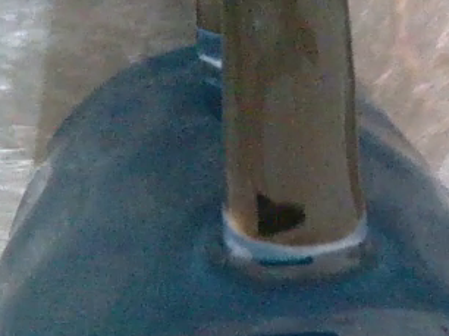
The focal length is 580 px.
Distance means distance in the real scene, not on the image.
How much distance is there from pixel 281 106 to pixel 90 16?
6.2 cm

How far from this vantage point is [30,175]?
0.418 feet

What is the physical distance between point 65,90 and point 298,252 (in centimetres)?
7.5

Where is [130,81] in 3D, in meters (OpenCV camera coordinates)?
(-0.018, -0.016, 0.114)

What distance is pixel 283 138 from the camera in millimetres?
64

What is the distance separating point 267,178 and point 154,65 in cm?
6.0

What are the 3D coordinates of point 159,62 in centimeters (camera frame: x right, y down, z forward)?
(-1.3, -2.0, 11.7)

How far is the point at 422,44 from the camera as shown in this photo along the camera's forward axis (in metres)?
0.122

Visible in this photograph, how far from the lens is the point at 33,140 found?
12.4cm

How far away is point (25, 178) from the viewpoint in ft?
0.418

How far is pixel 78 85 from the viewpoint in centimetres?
11.9

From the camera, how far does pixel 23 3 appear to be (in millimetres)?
111

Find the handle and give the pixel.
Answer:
(279,56)

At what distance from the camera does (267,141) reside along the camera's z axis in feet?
0.211
